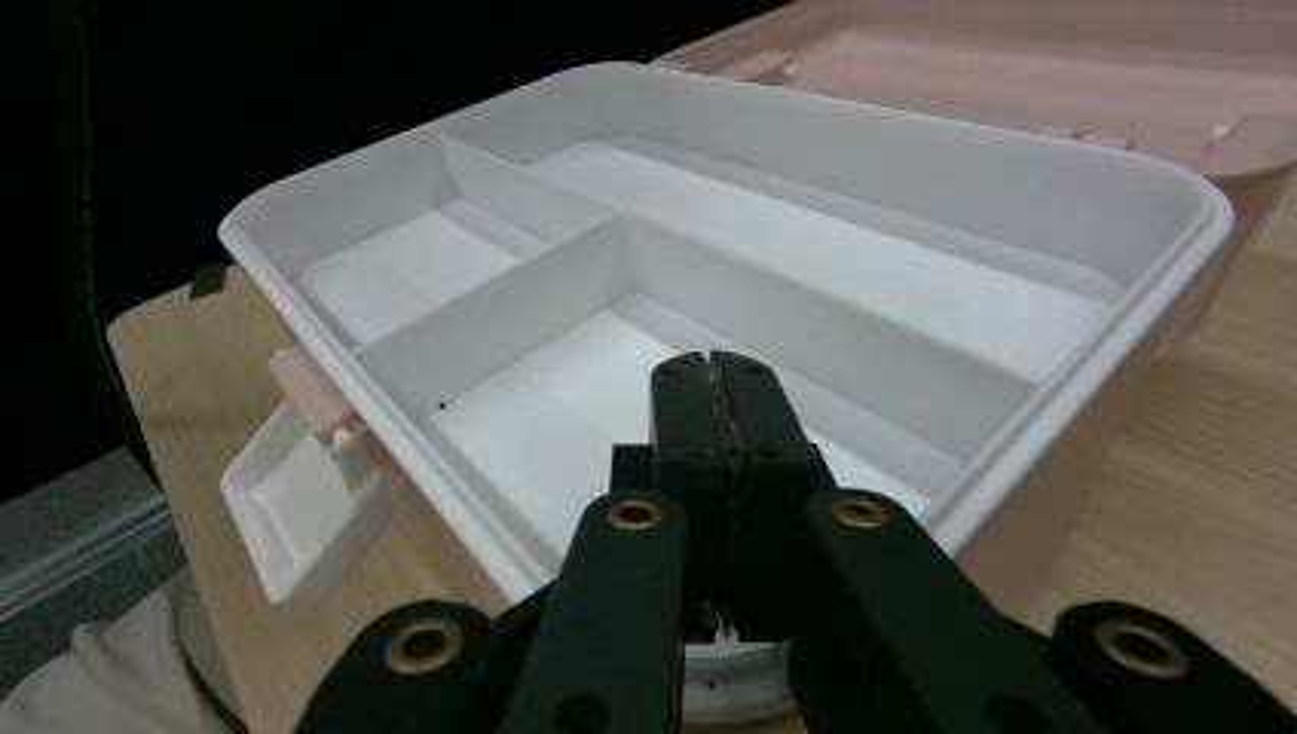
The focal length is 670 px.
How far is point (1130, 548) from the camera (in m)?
0.213
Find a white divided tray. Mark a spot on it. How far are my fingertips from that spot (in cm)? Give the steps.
Where the fingertips would meet: pixel (700, 405), depth ≈ 11.2 cm
White divided tray: pixel (674, 289), depth ≈ 16.9 cm
Ahead = object depth − fingertip depth = 16.9 − 11.2 = 5.7 cm
Right of the fingertips ≈ -0.2 cm
Down from the fingertips ≈ -2.6 cm
Distance = √(ahead² + right² + down²) = √(5.7² + (-0.2)² + (-2.6)²) = 6.3 cm
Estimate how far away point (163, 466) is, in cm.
31.4
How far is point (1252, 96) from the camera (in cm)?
24.4
